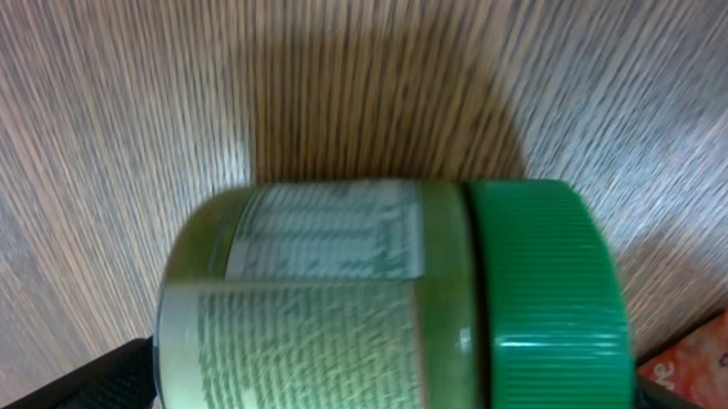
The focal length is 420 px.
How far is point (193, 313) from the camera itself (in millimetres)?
72

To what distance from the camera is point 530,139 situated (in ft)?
0.357

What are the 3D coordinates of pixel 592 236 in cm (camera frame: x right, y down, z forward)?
(4.2, 0.6, 7.7)

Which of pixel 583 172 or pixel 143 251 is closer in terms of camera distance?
pixel 583 172

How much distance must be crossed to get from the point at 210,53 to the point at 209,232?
0.048m

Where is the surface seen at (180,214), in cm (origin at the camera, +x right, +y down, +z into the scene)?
(-6.1, 0.3, 13.7)

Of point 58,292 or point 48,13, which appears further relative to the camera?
point 58,292

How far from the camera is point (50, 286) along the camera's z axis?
16.8 cm

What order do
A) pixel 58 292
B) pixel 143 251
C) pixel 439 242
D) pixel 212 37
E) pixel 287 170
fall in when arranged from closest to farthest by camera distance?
pixel 439 242, pixel 212 37, pixel 287 170, pixel 143 251, pixel 58 292

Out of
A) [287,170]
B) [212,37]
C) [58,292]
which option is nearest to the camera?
[212,37]

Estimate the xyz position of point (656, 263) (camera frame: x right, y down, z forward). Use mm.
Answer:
(91, 18, 129)

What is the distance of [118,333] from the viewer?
7.24 inches

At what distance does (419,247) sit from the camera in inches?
3.02

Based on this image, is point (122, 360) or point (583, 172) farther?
point (583, 172)

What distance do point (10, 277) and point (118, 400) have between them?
13.2cm

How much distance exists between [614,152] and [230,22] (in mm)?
102

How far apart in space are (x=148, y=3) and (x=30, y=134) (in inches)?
2.45

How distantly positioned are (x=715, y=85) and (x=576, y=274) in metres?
0.064

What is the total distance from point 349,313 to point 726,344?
0.134 meters

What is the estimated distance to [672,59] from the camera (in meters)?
0.094

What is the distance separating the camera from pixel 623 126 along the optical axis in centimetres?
10.4

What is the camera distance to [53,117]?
0.119 meters

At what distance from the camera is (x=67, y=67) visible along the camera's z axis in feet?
0.359
